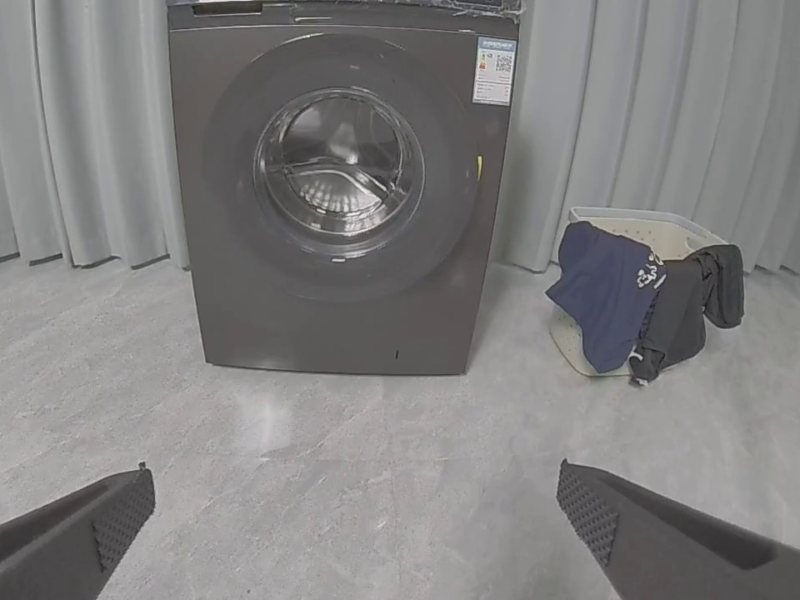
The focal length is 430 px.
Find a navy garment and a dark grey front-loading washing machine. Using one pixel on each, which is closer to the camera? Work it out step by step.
Navy garment: pixel (611, 277), depth ~ 80.0 cm
Dark grey front-loading washing machine: pixel (344, 86), depth ~ 69.4 cm
Depths: 69.4 < 80.0
Closer: dark grey front-loading washing machine
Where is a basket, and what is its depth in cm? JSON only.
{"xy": [672, 237], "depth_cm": 101.5}
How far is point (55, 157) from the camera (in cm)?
120.3
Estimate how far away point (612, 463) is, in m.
0.718
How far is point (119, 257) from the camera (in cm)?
145.6
